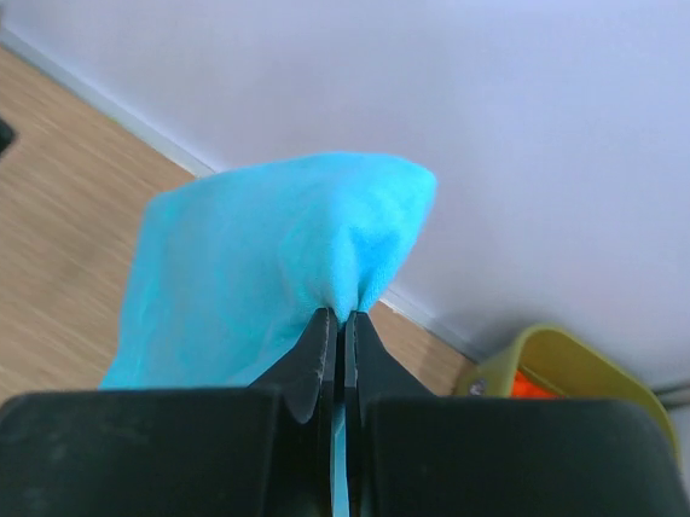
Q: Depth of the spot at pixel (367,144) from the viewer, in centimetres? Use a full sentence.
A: The z-distance from the camera to the spot at pixel (367,144) is 58 centimetres.
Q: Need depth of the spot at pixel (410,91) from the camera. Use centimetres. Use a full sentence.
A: The range from the camera to the spot at pixel (410,91) is 51 centimetres.
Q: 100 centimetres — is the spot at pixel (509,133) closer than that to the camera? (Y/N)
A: Y.
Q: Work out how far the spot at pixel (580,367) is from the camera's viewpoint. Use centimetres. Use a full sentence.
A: The distance from the camera to the spot at pixel (580,367) is 66 centimetres.
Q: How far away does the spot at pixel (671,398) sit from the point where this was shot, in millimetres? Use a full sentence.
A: Measured from the camera, the spot at pixel (671,398) is 648 millimetres away.
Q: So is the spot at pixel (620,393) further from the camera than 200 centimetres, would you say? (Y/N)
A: N.
